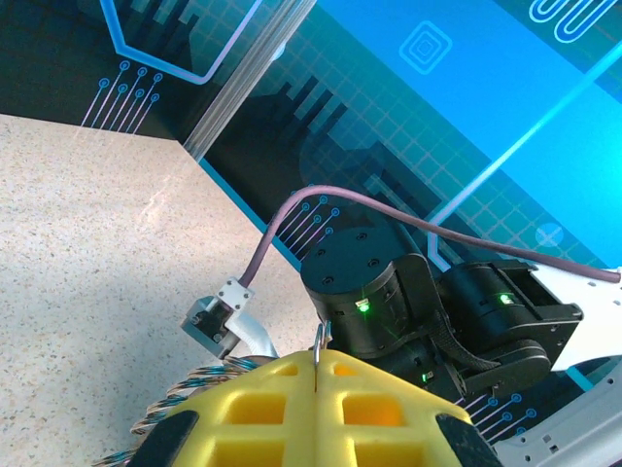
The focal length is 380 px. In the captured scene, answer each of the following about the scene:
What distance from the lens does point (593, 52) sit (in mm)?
607

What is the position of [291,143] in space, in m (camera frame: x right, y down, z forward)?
(-0.043, -0.193, 0.819)

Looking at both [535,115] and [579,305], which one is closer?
[579,305]

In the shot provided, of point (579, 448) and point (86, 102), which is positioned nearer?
point (579, 448)

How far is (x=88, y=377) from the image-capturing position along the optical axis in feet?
1.11

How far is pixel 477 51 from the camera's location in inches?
26.26

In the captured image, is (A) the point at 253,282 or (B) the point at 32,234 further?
(A) the point at 253,282

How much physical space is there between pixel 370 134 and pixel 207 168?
1.266ft

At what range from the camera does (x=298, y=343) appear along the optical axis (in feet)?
1.95

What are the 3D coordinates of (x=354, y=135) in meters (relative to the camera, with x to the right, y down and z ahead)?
(0.088, -0.197, 0.768)

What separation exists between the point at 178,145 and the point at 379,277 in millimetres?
745

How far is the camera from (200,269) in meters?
0.56

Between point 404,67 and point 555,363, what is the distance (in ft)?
2.02

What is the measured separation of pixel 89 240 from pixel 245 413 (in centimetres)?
46.2

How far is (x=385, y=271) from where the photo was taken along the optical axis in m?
0.20

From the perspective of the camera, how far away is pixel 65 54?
52.2 centimetres

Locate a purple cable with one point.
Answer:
(280,215)

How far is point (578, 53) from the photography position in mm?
614

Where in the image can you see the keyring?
(320, 341)
